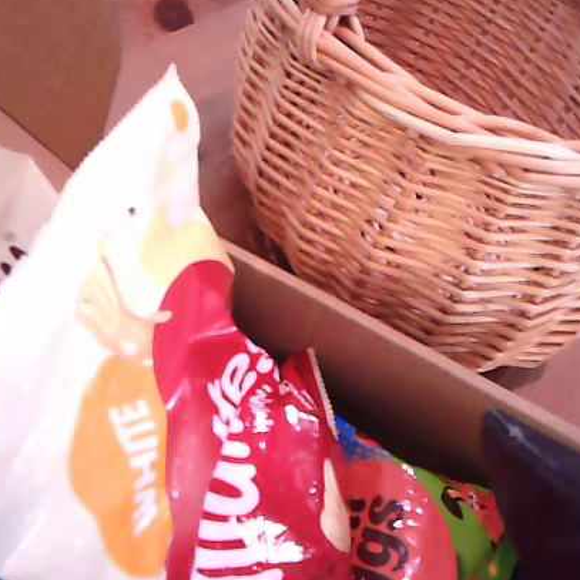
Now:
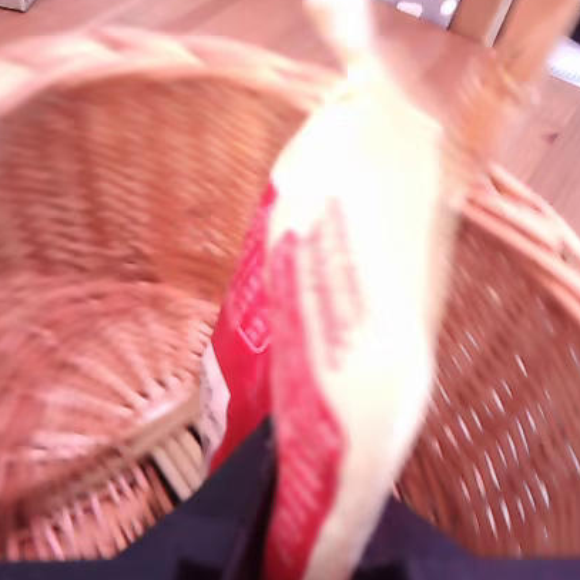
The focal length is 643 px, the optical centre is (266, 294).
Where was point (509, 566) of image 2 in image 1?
on the gripper
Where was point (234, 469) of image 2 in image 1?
on the gripper
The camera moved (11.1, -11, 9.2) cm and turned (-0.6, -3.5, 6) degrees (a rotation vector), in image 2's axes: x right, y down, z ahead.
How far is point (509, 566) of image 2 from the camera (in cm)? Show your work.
In image 1: it moves with the camera, so can't triangulate
Depth by eye: about 5.7 cm
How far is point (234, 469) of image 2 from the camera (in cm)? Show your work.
In image 1: it moves with the camera, so can't triangulate
Depth by eye: about 10.5 cm
